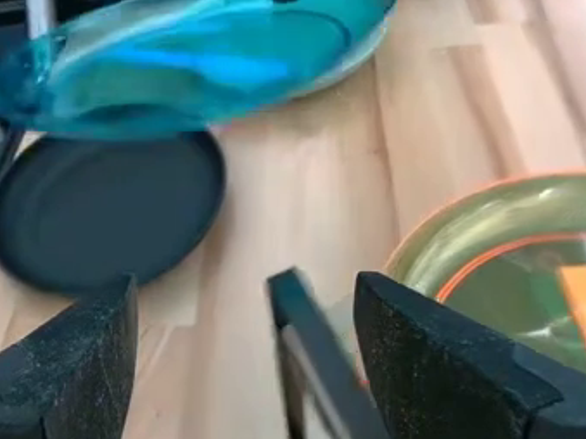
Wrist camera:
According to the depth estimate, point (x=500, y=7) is 563 mm from the camera.
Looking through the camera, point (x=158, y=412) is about 342 mm away.
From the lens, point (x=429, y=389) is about 84 mm away.
